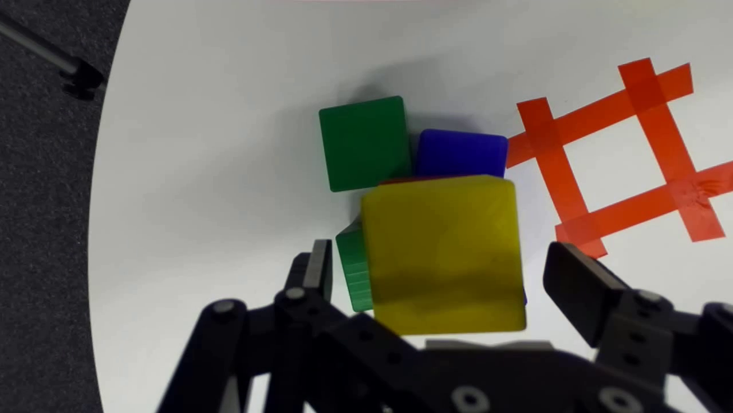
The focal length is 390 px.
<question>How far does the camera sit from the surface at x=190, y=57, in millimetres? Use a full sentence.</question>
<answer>The camera is separated from the surface at x=190, y=57 by 291 mm.</answer>
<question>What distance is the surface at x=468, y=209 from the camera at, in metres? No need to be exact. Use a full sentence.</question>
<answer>The camera sees the surface at x=468, y=209 at a depth of 0.13 m.</answer>
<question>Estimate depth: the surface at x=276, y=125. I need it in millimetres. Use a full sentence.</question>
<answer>The surface at x=276, y=125 is at a depth of 286 mm.</answer>
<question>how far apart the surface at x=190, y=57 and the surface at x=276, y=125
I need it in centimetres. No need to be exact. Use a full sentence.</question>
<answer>The distance of the surface at x=190, y=57 from the surface at x=276, y=125 is about 8 cm.</answer>
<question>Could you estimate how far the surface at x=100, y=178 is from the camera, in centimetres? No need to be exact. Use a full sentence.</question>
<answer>The surface at x=100, y=178 appears at a camera distance of 31 cm.</answer>
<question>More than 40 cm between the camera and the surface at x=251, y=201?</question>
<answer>no</answer>
